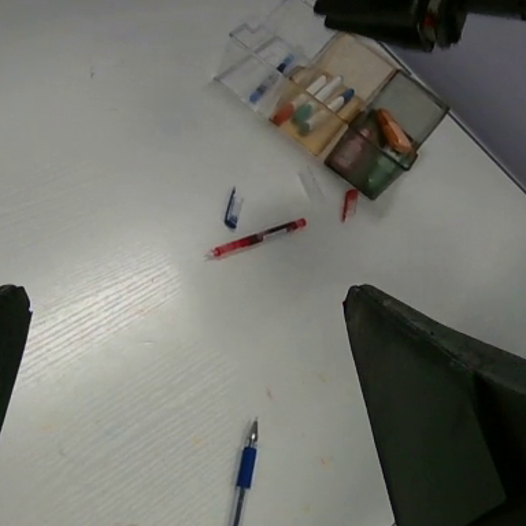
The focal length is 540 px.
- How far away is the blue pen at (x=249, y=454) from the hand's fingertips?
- Around 0.294 m, I'd say.
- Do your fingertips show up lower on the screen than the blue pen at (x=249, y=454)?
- No.
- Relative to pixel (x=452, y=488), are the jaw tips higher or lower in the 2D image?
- In the 2D image, the jaw tips appear higher than pixel (x=452, y=488).
